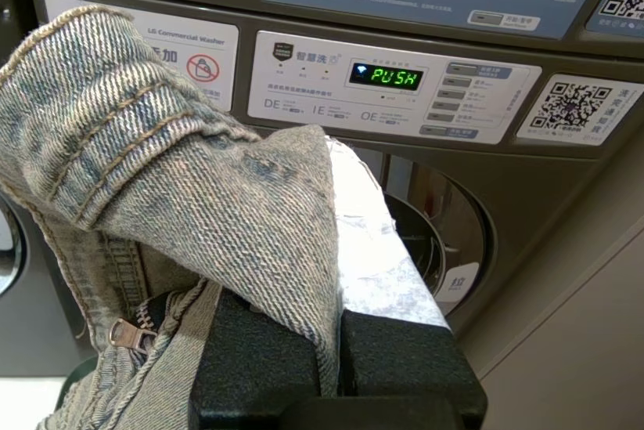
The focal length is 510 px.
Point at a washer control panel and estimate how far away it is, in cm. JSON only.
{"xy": [386, 85], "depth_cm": 51.6}
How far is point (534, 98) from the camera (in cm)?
53.1
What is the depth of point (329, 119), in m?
0.55
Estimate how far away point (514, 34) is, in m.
0.47
